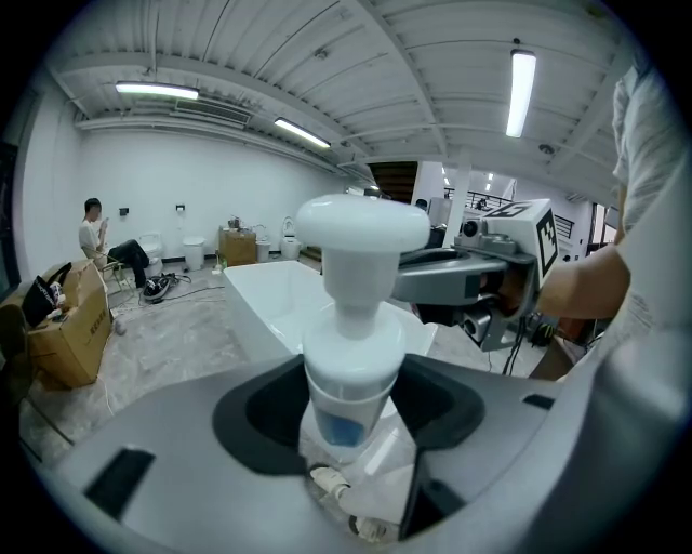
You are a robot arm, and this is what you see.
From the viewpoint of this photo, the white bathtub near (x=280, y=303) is 1.54 m away.
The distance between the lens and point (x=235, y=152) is 2.46 m.
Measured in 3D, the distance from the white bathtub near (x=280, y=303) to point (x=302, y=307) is 0.23 m.
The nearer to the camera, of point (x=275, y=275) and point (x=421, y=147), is point (x=275, y=275).
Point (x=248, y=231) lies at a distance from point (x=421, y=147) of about 3.81 m.
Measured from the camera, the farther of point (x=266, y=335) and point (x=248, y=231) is point (x=248, y=231).
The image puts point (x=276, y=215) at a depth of 3.70 m.
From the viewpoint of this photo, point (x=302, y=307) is 1.53 m away.
